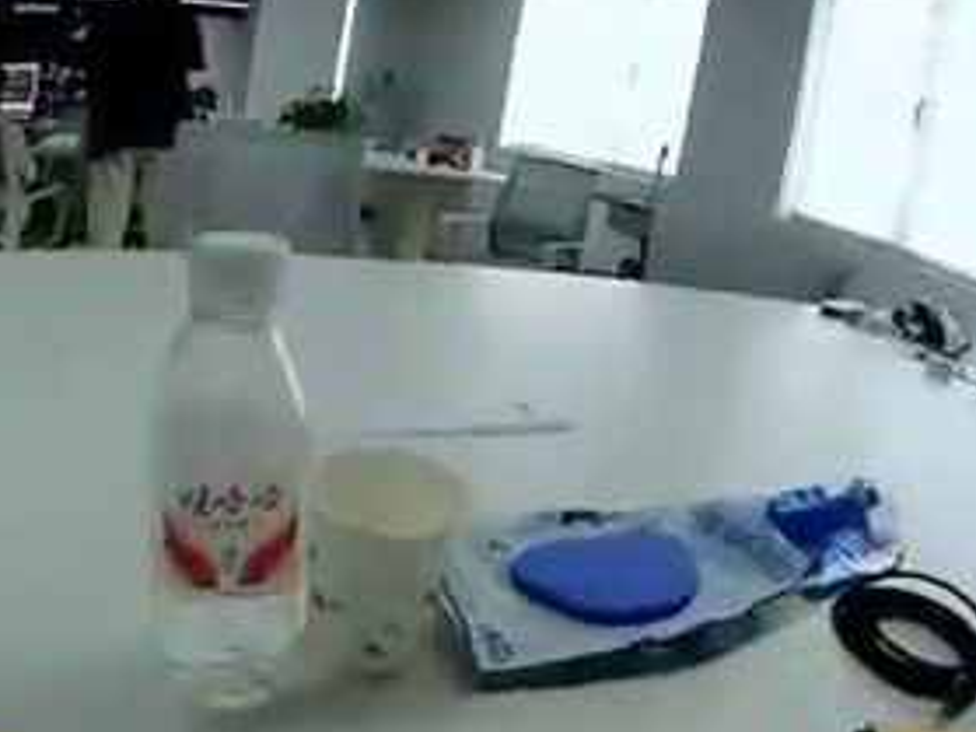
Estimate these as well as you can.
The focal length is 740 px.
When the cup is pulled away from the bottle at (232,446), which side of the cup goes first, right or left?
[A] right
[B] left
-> A
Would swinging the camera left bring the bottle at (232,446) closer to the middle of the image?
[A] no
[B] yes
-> B
